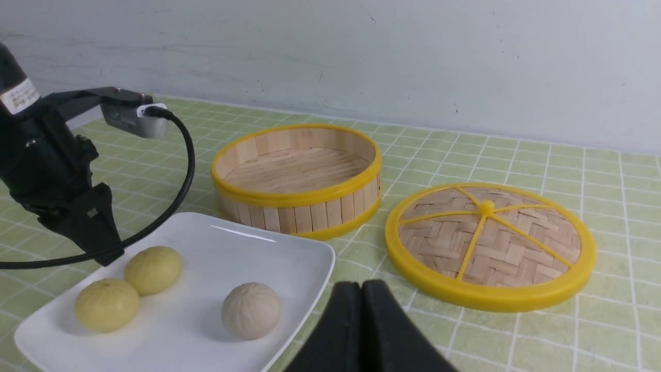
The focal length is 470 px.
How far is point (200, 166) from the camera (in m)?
0.760
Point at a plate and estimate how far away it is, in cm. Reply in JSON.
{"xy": [175, 339], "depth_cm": 43.5}
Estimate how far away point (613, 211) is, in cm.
58.8
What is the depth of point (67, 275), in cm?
53.1
